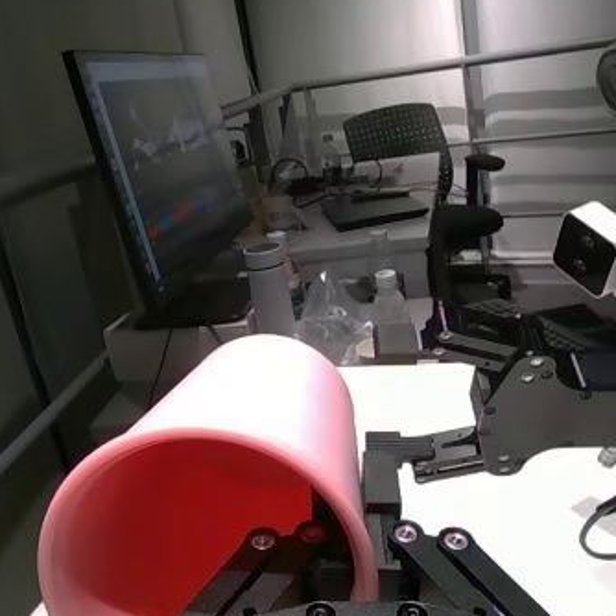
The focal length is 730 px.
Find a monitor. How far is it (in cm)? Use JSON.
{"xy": [150, 109], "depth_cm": 117.3}
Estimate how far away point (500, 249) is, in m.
3.65
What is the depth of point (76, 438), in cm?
148.4
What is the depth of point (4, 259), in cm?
136.2
